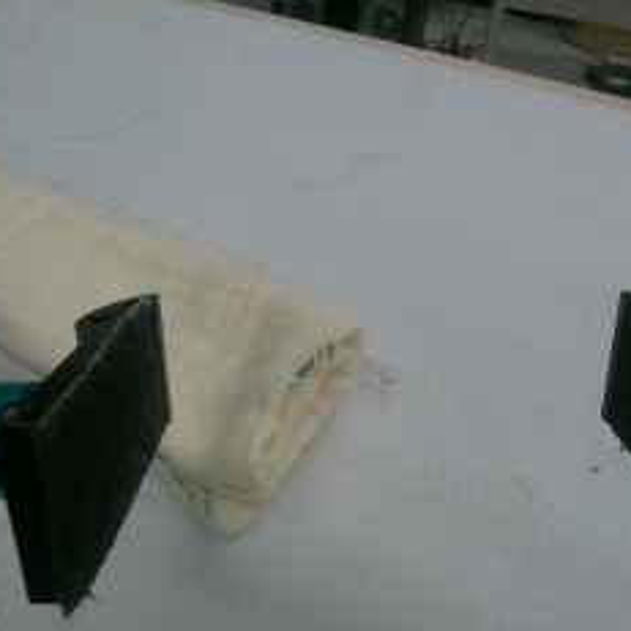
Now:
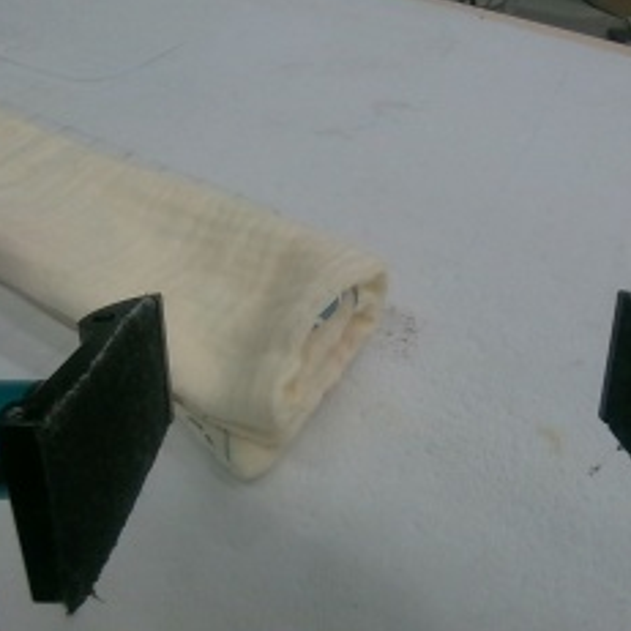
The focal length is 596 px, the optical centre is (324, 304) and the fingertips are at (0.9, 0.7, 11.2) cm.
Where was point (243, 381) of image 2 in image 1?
[224, 440]
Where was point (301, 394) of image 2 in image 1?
[279, 451]
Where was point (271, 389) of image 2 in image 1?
[250, 447]
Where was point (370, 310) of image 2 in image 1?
[346, 365]
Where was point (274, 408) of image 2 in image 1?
[253, 466]
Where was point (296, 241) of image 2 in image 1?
[275, 298]
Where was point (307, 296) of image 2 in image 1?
[284, 355]
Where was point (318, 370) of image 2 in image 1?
[295, 426]
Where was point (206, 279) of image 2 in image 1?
[190, 338]
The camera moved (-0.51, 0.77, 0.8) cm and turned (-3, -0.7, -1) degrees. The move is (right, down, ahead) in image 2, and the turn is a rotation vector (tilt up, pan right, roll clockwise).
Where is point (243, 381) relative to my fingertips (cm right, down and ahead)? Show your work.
Match in image 1: (224, 440)
Lens distortion: small
Without the rotation = (224, 440) rotated by (3, 0.7, 1) degrees = (230, 406)
Disparity in y = 406 - 381 = 25 px
Pixels from centre = 406 - 304 = 102 px
Depth = (focal length * move down - pixels from centre * move ahead) / disparity = (596 * 0.77 - 102 * 0.8) / 25 = (458.92 - 81.6) / 25 = 377.32 / 25 = 15.1 cm
Right of the camera = (x - centre x) * depth / focal length = (243 - 324) * 15.1 / 596 = -2.1 cm
Down from the camera = (y - centre y) * depth / focal length = (381 - 304) * 15.1 / 596 = 2.0 cm
From the fingertips = (right, down, depth) - fingertips = (-2.1, 2.0, 15.1) - (0.9, 0.7, 11.2) = (-3.0, 1.3, 3.9) cm
Between the fingers? no
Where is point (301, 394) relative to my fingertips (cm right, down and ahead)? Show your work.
Match in image 1: (279, 451)
Lens distortion: small
Without the rotation = (279, 451) rotated by (3, 0.7, 1) degrees = (285, 417)
Disparity in y = 417 - 394 = 23 px
Pixels from centre = 417 - 304 = 113 px
Depth = (focal length * move down - pixels from centre * move ahead) / disparity = (596 * 0.77 - 113 * 0.8) / 23 = (458.92 - 90.4) / 23 = 368.52 / 23 = 16.0 cm
Right of the camera = (x - centre x) * depth / focal length = (301 - 324) * 16.0 / 596 = -0.6 cm
Down from the camera = (y - centre y) * depth / focal length = (394 - 304) * 16.0 / 596 = 2.4 cm
From the fingertips = (right, down, depth) - fingertips = (-0.6, 2.4, 16.0) - (0.9, 0.7, 11.2) = (-1.5, 1.7, 4.8) cm
Between the fingers? no
